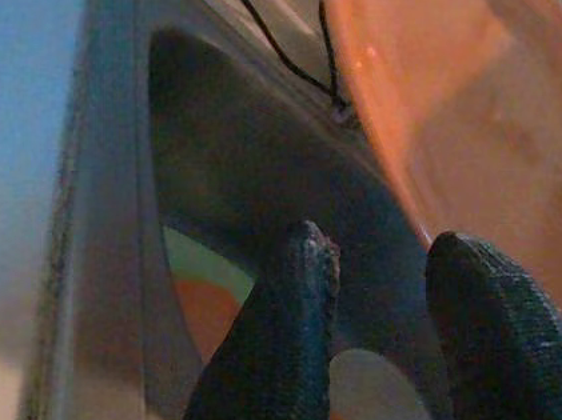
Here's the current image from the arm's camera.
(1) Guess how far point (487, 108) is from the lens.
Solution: 22.3 cm
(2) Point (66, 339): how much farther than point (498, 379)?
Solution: 5.7 cm
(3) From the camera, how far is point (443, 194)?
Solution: 17.8 cm
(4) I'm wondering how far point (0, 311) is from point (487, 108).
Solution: 19.2 cm
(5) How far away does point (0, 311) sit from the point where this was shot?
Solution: 11.9 cm
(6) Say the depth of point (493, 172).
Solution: 21.3 cm
